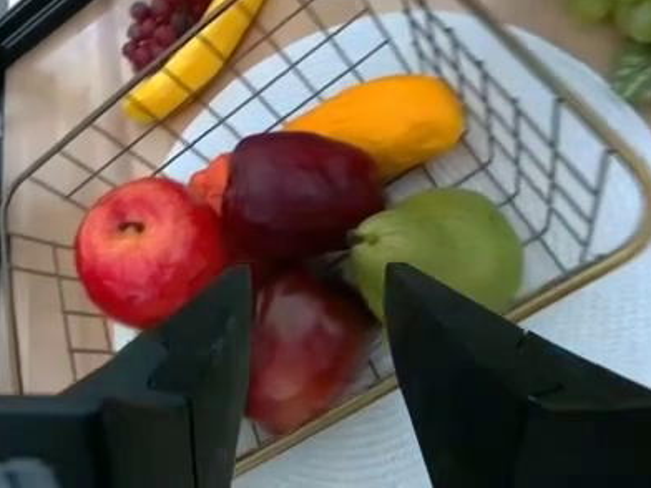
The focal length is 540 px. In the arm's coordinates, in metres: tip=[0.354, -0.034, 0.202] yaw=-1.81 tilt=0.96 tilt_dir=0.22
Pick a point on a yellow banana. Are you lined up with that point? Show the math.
Yellow banana: pixel (171, 87)
Spot straight below the gripper: (508, 387)
Error right in the picture ≈ -0.212 m
Error up in the picture ≈ 0.247 m
Picture right, in the arm's axes = (cos(yaw), sin(yaw)) = (cos(-1.81), sin(-1.81)) = (-0.237, -0.972)
Picture up, in the arm's axes = (-sin(yaw), cos(yaw)) = (0.972, -0.237)
Move = error right × picture right + error up × picture up = -0.212 × (-0.237, -0.972) + 0.247 × (0.972, -0.237) = (0.290, 0.148) m
New position = tip + move = (0.354, -0.034) + (0.290, 0.148) = (0.644, 0.114) m
Length of the move = √(0.290² + 0.148²) = 0.326 m
Lined up (within 0.02 m)? 0.326 ≥ 0.02, so no
